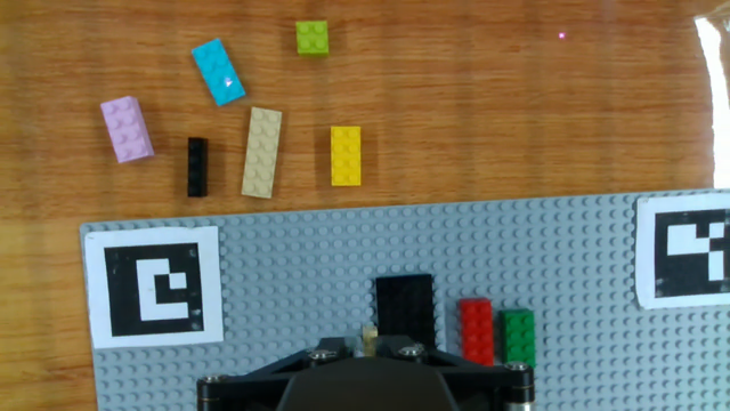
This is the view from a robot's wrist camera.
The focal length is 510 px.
Input: Is the separation between the green block at column 519, row 336 and the camera under 20 centimeters? Reply YES or NO.
Output: NO
Input: How much distance separates the camera from the black block at column 406, row 311? In cm, please.
Output: ~28.8 centimeters
Input: So is the spot at pixel column 204, row 272 further from the camera than 50 centimeters, would you say? Reply YES or NO.
Output: NO
Input: Calculate the distance from the black block at column 406, row 311 to the red block at column 476, row 331. In cm, please.
Output: ~4.0 centimeters
Input: I'm wondering how far the spot at pixel column 122, row 27 is from the green block at column 519, row 336. In cm, please.
Output: ~27.3 centimeters
Input: what is distance of the red block at column 476, row 331 to the camera
In cm, please.
Output: ~28.8 centimeters
Input: How far away does the spot at pixel column 556, row 223 sit from the point where this was shot? In cm, please.
Output: ~29.6 centimeters
Input: Judging from the image, how far is the spot at pixel column 159, row 148 from the spot at pixel column 204, row 272? In cm, please.
Output: ~7.2 centimeters
